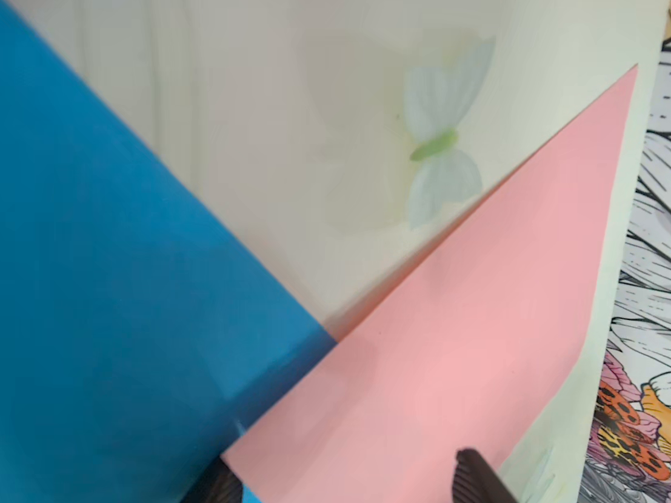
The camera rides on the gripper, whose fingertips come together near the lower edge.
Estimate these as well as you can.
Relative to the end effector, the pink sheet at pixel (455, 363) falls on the right.
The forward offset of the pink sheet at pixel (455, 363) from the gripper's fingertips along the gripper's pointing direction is 5.3 centimeters.
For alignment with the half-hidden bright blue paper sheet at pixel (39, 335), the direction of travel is left.
